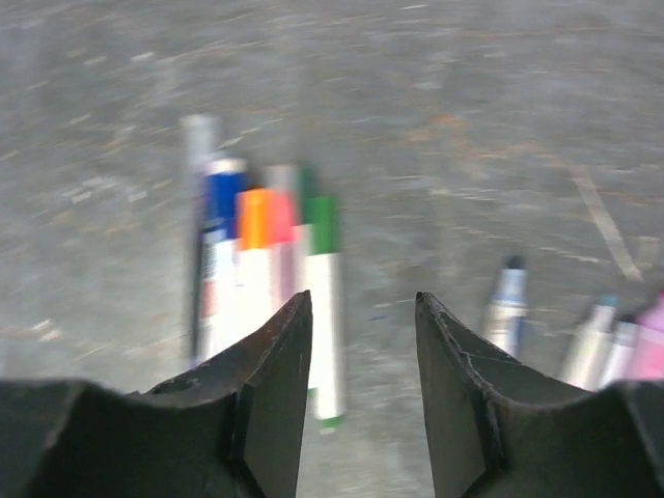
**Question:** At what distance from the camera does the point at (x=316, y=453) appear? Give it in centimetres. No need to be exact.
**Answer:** I'd say 25 centimetres.

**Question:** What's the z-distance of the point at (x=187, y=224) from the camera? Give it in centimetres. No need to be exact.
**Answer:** 25 centimetres.

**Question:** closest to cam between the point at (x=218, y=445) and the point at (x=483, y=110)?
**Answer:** The point at (x=218, y=445) is closer to the camera.

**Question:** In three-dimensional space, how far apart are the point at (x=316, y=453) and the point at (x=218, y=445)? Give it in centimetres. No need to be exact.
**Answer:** Around 21 centimetres, point to point.

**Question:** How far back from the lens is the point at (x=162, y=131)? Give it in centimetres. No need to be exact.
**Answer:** It's roughly 25 centimetres from the lens.

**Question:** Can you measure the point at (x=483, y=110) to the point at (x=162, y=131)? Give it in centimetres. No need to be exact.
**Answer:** Around 18 centimetres.

